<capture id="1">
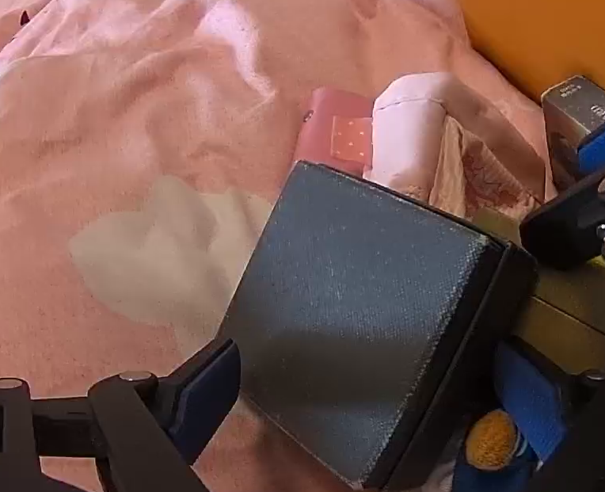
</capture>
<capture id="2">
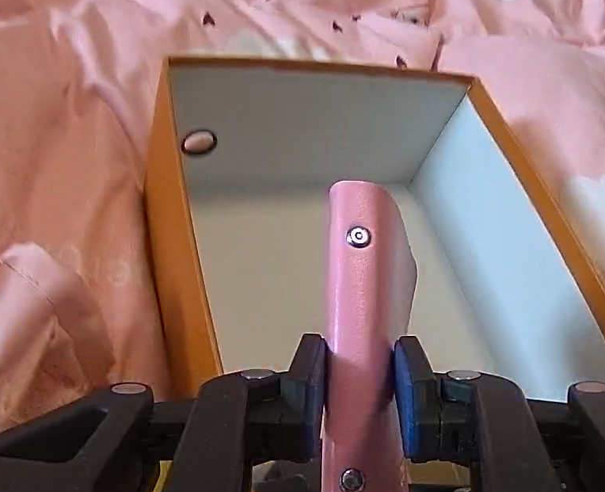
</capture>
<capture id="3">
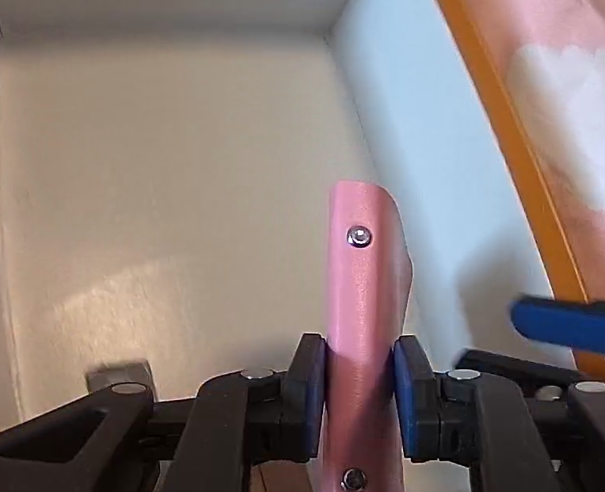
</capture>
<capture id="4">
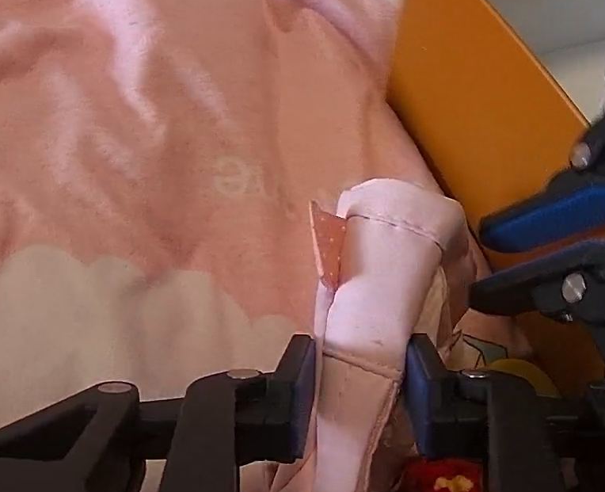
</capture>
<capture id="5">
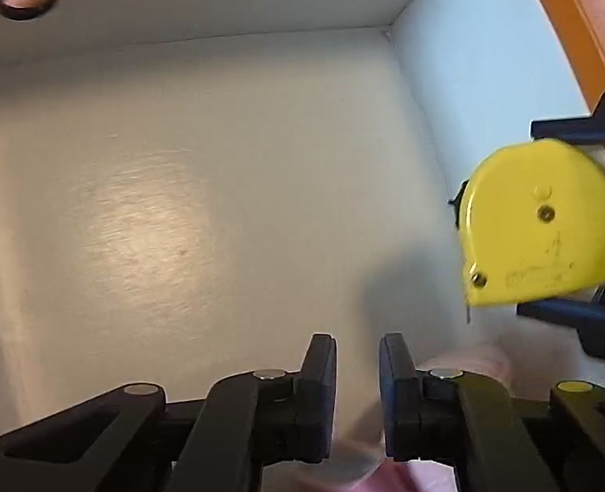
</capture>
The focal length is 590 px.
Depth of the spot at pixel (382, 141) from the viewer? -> Depth: 28.5 centimeters.
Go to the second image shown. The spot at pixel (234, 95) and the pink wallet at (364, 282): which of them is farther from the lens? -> The spot at pixel (234, 95) is further.
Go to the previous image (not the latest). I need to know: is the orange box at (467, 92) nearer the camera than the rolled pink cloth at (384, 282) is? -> nope
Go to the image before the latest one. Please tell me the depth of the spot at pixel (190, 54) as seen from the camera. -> Roughly 24.2 centimeters from the viewpoint.
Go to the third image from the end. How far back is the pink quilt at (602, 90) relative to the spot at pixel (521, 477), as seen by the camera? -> Close to 23.6 centimeters.
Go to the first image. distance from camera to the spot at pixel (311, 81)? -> I'd estimate 29.8 centimeters.
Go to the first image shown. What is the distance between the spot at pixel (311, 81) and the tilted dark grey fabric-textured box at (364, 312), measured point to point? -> It comes to 18.3 centimeters.
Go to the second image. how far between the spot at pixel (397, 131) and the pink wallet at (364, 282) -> Straight line: 28.0 centimeters.
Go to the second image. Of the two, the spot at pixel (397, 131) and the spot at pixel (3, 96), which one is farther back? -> My answer is the spot at pixel (397, 131).
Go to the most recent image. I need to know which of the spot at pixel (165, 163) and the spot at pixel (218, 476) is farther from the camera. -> The spot at pixel (165, 163) sits farther back.
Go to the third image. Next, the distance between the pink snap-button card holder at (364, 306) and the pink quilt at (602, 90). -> That's roughly 24.6 centimeters.
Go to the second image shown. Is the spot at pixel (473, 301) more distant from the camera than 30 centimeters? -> yep
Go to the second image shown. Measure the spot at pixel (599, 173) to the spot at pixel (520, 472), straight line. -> Roughly 39.4 centimeters in a straight line.
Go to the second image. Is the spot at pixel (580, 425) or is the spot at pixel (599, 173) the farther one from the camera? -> The farther one is the spot at pixel (599, 173).
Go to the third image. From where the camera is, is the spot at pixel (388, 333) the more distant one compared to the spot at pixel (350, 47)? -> nope
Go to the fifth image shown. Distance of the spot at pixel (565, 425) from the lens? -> The depth is 8.3 centimeters.
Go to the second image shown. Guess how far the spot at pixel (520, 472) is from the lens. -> Depth: 6.8 centimeters.
